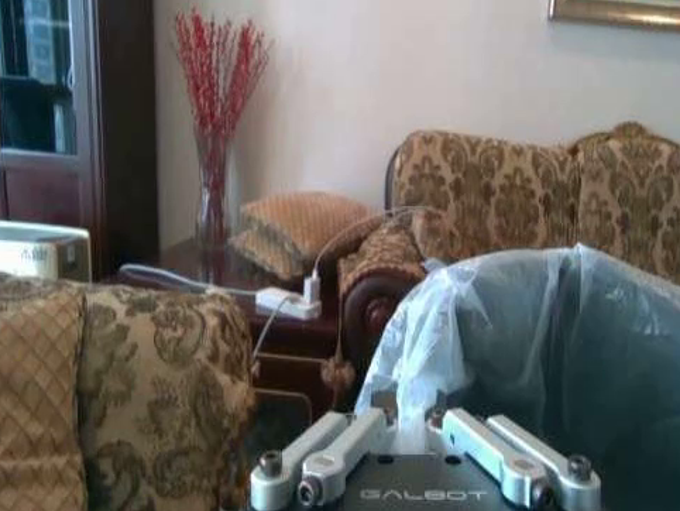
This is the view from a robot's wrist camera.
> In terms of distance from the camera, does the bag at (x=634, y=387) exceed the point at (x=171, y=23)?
Nope
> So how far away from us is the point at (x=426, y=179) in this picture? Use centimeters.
Its depth is about 174.6 cm.
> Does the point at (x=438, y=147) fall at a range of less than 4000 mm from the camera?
Yep
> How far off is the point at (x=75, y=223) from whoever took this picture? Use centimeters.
189.3 cm.
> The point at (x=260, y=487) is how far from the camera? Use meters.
Roughly 0.129 m.
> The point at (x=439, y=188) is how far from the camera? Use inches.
It's roughly 68.5 in from the lens.
